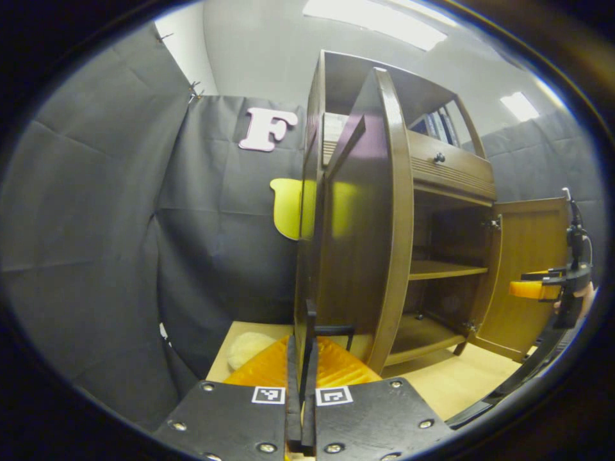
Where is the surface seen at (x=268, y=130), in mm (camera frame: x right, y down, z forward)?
(-77, -230, 362)

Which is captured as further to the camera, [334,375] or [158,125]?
[158,125]

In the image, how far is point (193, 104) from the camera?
0.340m

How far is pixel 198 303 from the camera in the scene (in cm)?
37.6

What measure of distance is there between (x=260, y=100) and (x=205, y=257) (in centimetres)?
40.7

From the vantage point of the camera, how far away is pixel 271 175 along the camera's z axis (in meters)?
0.356

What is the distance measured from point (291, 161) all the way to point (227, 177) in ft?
0.410

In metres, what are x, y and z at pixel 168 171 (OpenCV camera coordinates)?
(-0.288, -0.143, 0.338)

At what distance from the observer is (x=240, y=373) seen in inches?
3.05

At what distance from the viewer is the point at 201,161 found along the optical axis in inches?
13.72

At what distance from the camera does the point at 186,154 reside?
0.341m

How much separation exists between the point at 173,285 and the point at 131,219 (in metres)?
0.188

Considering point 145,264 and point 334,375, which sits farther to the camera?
point 145,264

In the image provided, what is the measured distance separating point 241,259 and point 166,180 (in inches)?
9.89

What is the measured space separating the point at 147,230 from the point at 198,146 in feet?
0.743

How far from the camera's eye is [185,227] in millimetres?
356

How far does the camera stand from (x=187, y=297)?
0.373m

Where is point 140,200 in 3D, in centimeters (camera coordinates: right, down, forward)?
(-34.1, -7.2, 31.3)

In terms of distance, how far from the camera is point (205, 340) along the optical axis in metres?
0.382

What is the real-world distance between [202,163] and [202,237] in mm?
169
